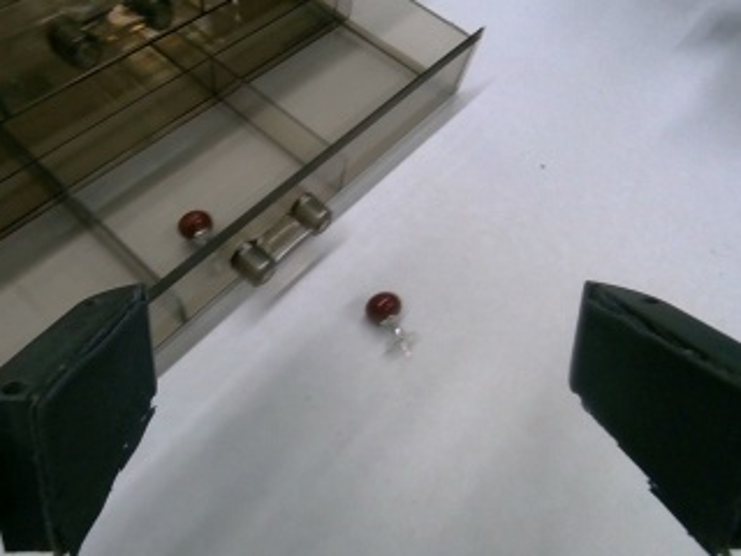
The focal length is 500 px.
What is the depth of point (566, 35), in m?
0.241
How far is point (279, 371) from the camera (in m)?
0.149
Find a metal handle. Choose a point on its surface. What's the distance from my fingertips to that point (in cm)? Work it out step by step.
Where the fingertips would meet: at (353, 311), depth ≈ 11.4 cm
Metal handle: at (260, 253), depth ≈ 14.5 cm
Ahead = object depth − fingertip depth = 14.5 − 11.4 = 3.1 cm
Right of the fingertips ≈ -2.4 cm
Down from the fingertips ≈ -1.5 cm
Total distance = √(ahead² + right² + down²) = √(3.1² + (-2.4)² + (-1.5)²) = 4.2 cm
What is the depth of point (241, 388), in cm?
14.6
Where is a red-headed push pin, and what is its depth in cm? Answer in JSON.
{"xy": [383, 306], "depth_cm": 15.1}
